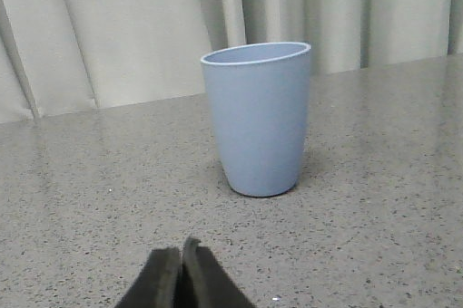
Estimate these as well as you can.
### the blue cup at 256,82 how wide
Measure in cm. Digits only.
6.7

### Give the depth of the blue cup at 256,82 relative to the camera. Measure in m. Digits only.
0.292

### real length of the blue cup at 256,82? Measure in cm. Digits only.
12.2

